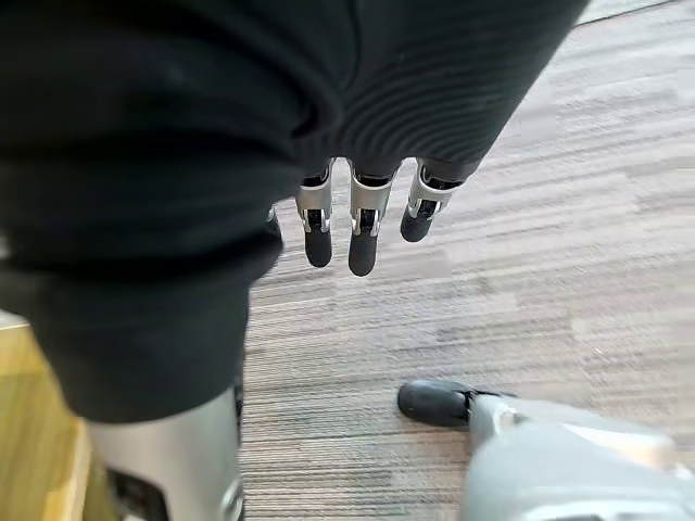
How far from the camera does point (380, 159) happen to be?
0.077m

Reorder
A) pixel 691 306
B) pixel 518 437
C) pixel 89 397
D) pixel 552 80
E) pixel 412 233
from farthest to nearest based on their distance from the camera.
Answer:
pixel 552 80, pixel 691 306, pixel 518 437, pixel 412 233, pixel 89 397

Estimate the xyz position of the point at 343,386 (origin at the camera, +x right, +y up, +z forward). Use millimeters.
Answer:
(8, -191, 557)

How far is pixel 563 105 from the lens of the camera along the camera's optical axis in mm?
622

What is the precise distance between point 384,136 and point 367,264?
0.393ft

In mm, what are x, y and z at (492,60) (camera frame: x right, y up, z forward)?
(25, 34, 52)

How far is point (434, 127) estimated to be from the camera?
0.226ft

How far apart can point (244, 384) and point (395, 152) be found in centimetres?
60.3

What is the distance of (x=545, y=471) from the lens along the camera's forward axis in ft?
0.482

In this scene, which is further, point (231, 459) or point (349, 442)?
point (349, 442)

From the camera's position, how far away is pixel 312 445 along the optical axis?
54.0 centimetres

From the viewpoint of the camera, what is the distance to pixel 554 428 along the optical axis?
0.200m

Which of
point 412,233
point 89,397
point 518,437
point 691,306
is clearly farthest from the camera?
point 691,306

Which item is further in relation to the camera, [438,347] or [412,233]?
[438,347]

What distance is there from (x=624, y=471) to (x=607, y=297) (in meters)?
0.464

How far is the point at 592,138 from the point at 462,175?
669 mm

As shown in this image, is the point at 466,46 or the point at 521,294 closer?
the point at 466,46

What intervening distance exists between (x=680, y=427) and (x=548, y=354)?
176 millimetres

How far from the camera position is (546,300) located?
0.519 meters

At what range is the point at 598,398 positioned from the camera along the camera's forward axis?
0.460m

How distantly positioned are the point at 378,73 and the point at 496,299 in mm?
553

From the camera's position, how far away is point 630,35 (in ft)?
2.100

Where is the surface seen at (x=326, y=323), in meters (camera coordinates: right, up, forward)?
(-0.023, -0.091, 0.599)
